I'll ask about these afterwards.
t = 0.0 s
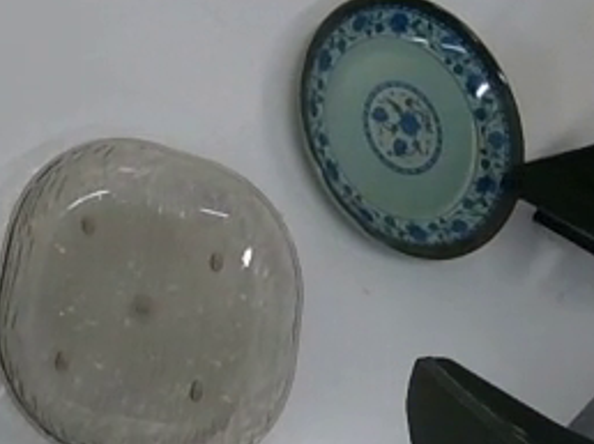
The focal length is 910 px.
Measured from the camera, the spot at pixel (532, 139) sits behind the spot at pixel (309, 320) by 12 cm.
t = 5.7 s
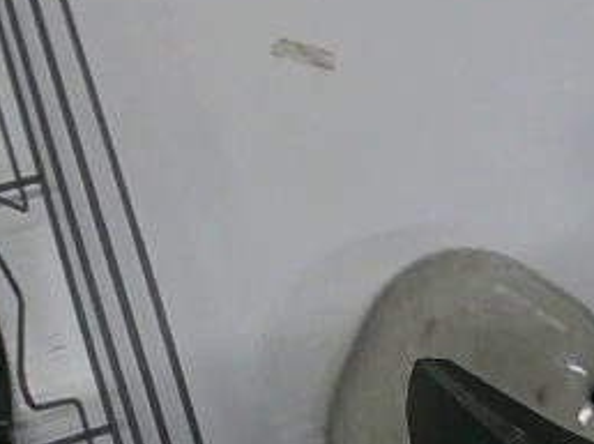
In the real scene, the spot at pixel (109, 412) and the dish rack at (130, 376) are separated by 2 cm, point to point.
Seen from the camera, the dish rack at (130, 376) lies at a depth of 39 cm.
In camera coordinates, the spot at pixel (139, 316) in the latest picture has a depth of 39 cm.
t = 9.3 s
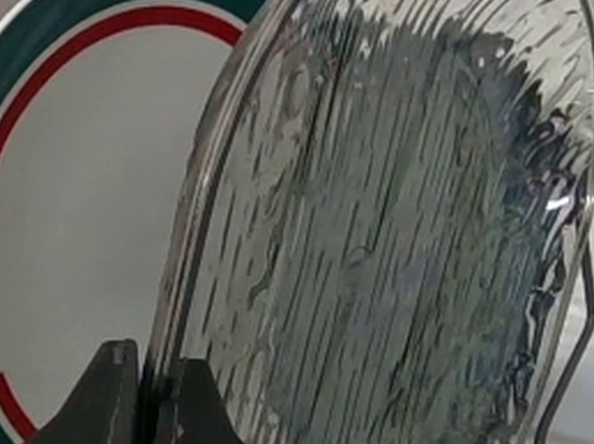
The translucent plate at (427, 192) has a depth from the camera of 20 cm.
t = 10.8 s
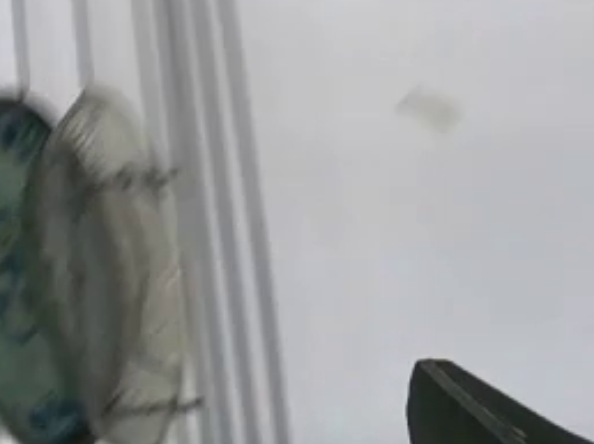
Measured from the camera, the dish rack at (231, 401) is 43 cm away.
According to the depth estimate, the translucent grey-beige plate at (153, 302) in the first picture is 41 cm from the camera.
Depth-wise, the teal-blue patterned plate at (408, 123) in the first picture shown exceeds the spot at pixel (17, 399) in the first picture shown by 15 cm.
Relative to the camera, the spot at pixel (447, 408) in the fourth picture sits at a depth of 13 cm.
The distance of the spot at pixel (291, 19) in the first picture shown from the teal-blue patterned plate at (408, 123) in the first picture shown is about 9 cm.
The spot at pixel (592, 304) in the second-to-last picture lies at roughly 31 cm from the camera.
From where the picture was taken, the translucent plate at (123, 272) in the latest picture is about 43 cm away.
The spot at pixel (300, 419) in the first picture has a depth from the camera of 44 cm.
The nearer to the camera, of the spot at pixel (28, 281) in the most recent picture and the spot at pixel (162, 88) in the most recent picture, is the spot at pixel (28, 281) in the most recent picture.
